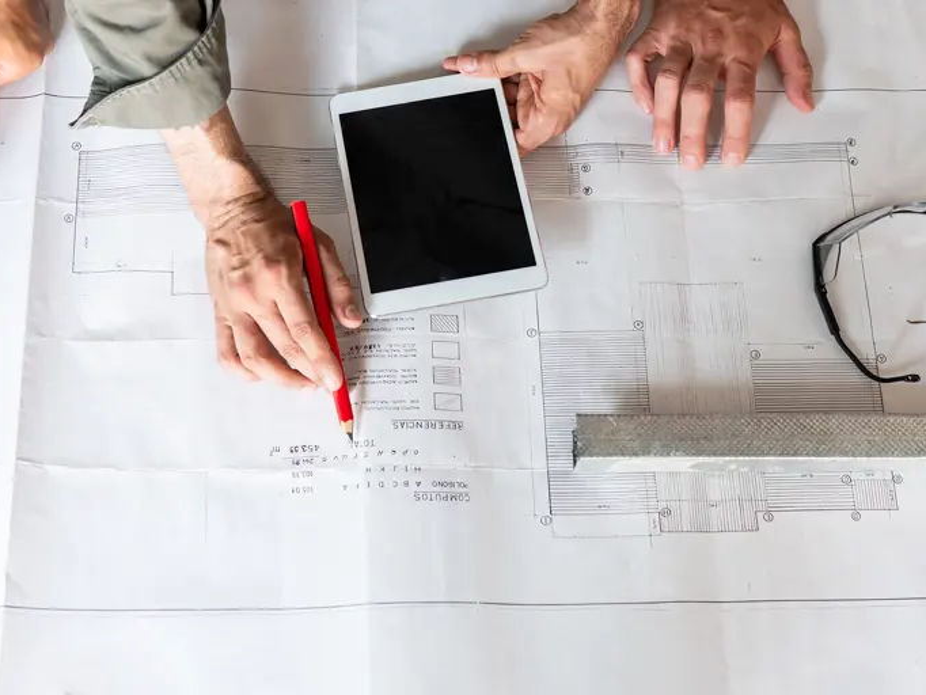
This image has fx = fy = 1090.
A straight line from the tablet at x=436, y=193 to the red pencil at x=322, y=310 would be 0.14m long.
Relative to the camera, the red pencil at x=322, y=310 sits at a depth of 0.88m.
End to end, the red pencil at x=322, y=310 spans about 0.19m.
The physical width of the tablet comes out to 0.15m.
